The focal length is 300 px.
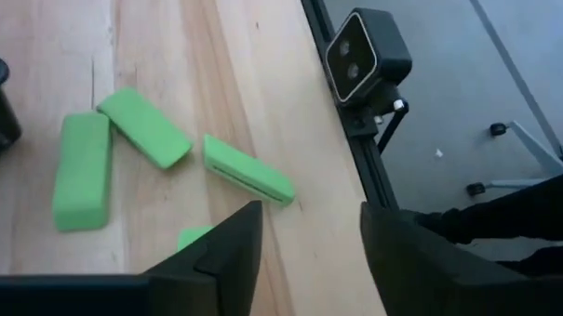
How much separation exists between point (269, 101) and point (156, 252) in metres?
0.11

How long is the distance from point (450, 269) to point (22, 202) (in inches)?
7.17

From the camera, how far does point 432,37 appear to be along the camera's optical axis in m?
1.64

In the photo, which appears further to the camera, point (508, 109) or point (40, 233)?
point (508, 109)

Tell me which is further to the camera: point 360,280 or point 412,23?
point 412,23

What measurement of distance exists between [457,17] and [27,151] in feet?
7.09

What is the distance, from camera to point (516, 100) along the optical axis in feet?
5.32

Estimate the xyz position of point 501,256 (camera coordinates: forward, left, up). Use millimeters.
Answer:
(1162, -866, -391)

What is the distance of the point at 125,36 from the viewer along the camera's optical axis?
0.637ft

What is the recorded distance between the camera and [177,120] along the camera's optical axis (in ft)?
0.60

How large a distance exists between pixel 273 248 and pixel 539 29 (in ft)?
8.63

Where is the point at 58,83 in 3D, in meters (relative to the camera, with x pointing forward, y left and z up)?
(0.172, 0.128, 0.043)

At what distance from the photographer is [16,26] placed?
7.05 inches

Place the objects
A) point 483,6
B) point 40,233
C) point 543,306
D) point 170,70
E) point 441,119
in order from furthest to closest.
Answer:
point 483,6 → point 441,119 → point 170,70 → point 40,233 → point 543,306

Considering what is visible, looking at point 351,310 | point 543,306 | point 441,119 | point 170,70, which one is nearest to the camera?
point 543,306

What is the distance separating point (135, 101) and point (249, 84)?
2.84 inches

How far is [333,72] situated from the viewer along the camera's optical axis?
0.20 meters

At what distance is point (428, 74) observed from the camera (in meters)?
1.52

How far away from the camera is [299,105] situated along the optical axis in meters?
0.21

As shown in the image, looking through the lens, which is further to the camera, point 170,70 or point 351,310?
point 170,70

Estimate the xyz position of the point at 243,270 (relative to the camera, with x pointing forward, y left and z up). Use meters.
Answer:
(0.078, 0.010, -0.029)

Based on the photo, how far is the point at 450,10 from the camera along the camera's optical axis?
1775mm

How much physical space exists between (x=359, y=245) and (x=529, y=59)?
2.28 m
